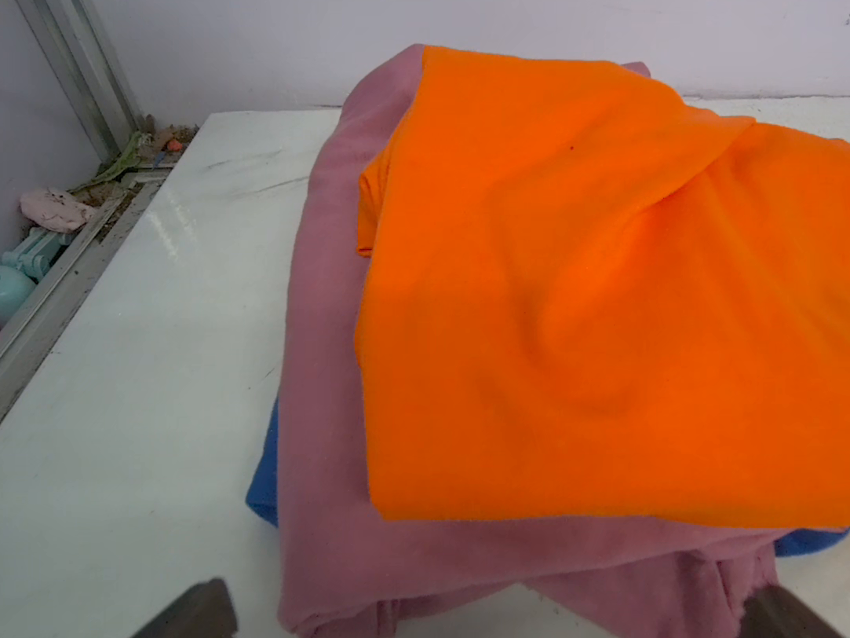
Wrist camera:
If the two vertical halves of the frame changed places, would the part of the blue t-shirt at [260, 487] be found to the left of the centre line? no
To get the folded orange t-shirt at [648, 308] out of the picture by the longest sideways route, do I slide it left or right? left
